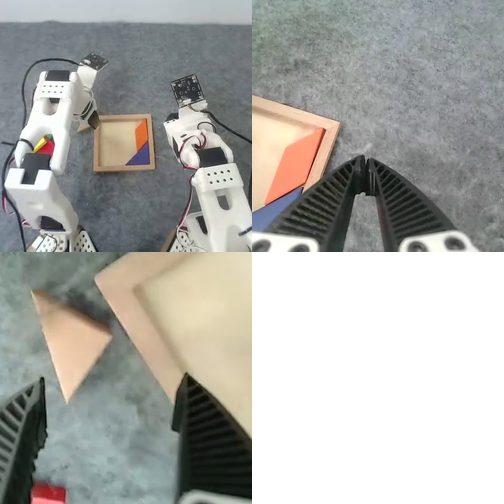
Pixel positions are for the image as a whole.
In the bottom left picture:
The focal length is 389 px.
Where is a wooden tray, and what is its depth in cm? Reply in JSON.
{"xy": [124, 299], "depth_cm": 14.4}
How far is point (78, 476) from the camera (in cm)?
18.0
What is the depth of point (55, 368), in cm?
14.9
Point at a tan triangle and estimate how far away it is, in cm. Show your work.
Location: (71, 342)
Edges: (47, 347), (108, 328)
Size in the image = sqrt((108 - 47)^2 + (347 - 328)^2) = 64 px
Real size ≈ 2.4 cm
Depth = focal length * real size / size in the image = 389 * 2.4 / 64 = 14.6 cm
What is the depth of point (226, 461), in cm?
8.9
